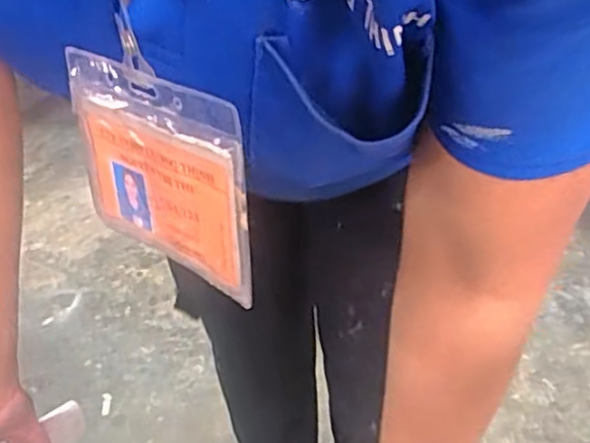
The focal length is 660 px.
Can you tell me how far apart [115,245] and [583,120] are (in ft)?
5.25

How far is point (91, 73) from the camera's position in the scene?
0.848 feet

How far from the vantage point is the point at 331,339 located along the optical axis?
647 millimetres

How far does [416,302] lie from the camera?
0.35 m

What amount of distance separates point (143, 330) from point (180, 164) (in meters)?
1.25

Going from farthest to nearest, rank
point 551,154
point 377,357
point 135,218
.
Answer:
point 377,357, point 135,218, point 551,154

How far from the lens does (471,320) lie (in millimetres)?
324

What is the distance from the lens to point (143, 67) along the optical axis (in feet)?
0.76

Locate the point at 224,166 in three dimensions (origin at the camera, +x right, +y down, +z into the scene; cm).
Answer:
(-2.4, -1.9, 22.7)

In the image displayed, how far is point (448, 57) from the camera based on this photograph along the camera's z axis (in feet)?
0.74

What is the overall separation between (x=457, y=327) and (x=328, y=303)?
11.47 inches

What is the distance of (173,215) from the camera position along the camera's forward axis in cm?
26.4

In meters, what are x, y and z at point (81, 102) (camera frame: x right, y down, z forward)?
(-0.089, -0.050, 0.272)

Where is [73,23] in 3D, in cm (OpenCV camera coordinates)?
(-9.2, -8.3, 27.1)

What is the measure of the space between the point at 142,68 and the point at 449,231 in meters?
0.16

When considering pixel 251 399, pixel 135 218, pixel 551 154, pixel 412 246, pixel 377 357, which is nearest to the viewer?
pixel 551 154

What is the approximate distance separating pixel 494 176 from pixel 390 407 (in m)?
0.19

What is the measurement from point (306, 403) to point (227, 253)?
2.490 ft

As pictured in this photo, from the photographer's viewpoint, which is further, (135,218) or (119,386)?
(119,386)

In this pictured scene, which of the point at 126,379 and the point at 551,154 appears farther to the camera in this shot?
the point at 126,379

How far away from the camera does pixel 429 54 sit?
0.23 m

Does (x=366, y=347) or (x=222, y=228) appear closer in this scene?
(x=222, y=228)

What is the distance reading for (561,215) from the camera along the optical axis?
28.1 centimetres
